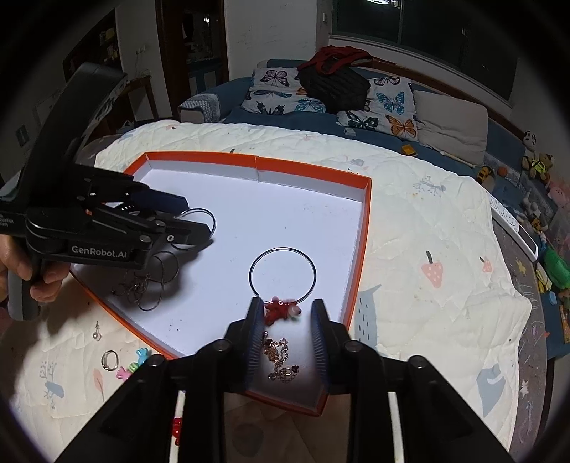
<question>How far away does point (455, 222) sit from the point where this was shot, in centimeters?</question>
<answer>Roughly 19.5 centimeters.</answer>
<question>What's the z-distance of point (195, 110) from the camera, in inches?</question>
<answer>Roughly 38.6 inches.</answer>
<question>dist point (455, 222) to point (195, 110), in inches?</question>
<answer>Estimated: 50.5 inches.</answer>
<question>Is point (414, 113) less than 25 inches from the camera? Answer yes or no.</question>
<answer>no</answer>
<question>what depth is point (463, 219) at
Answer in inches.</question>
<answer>The depth is 7.8 inches.</answer>
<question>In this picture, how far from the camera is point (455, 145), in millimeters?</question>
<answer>Somewhere near 992 millimeters.</answer>
